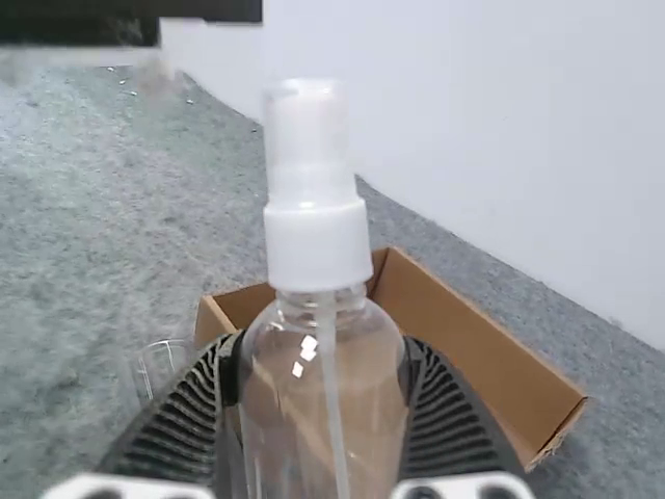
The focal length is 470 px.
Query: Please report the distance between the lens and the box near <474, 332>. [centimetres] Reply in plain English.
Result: In camera coordinates, the box near <474, 332> has a depth of 32.4 centimetres.
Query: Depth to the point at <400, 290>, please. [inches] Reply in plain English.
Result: The z-distance from the camera to the point at <400, 290> is 14.5 inches.
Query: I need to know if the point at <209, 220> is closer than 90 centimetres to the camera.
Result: Yes
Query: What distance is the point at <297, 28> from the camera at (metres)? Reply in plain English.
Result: The point at <297, 28> has a depth from the camera of 0.557 metres.
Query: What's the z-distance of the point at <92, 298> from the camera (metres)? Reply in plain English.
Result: The distance from the camera to the point at <92, 298> is 0.326 metres.
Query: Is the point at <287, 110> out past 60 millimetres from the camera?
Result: Yes
